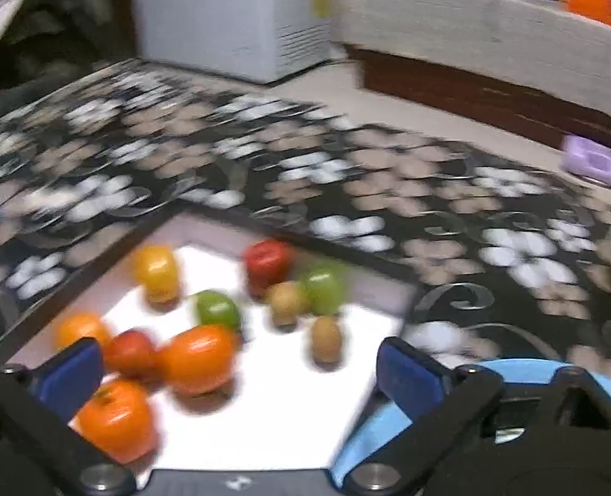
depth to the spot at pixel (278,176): 426 mm.
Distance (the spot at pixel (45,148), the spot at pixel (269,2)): 1463 mm.
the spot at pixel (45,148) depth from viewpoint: 470 mm.
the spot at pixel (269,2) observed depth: 1649 mm.
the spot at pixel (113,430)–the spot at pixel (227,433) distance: 60 mm.
